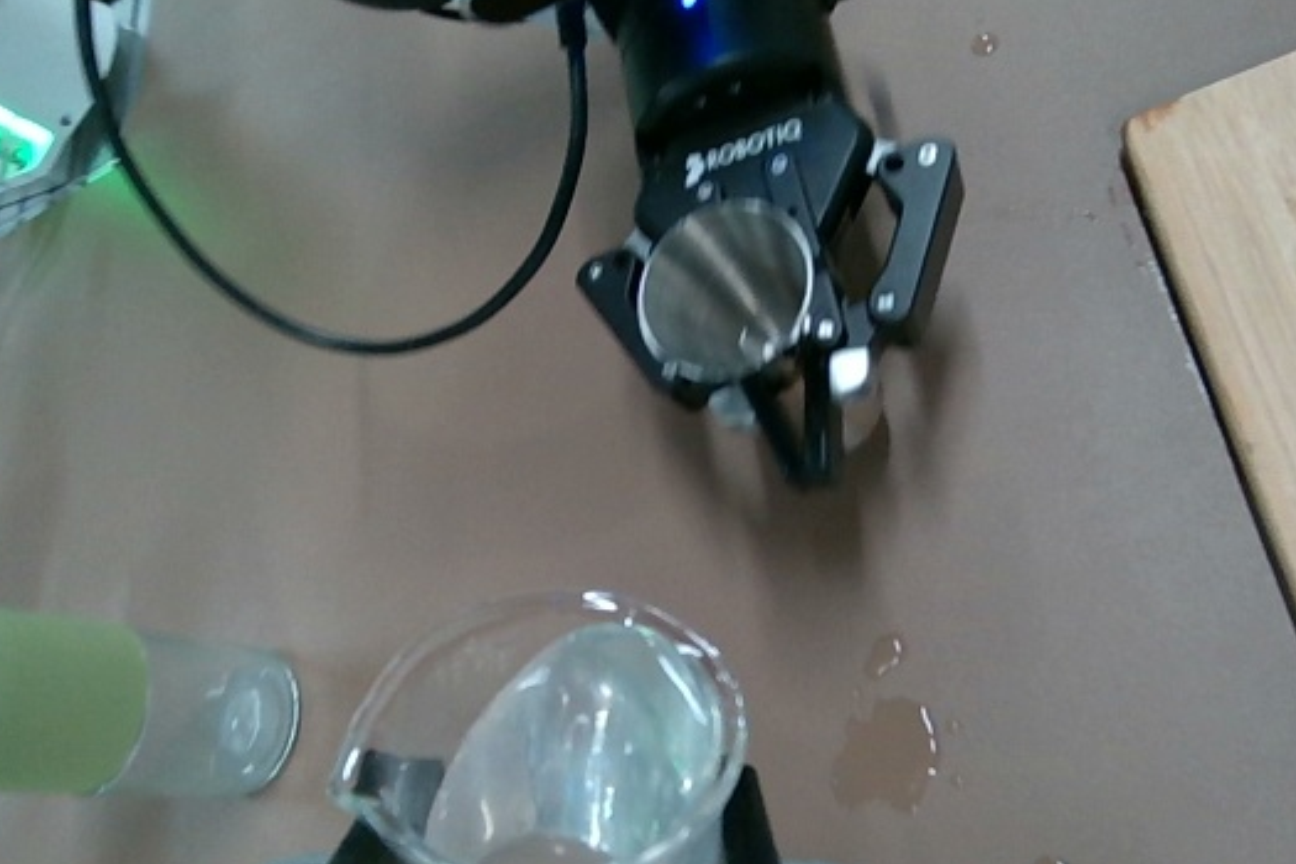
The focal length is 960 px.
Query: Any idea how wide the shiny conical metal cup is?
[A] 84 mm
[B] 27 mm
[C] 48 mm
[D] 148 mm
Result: C
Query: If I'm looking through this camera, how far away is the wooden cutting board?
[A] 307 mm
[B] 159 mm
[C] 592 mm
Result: A
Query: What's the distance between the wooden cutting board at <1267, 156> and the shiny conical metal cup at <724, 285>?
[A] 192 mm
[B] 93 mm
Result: A
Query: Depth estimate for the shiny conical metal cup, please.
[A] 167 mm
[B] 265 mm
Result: B
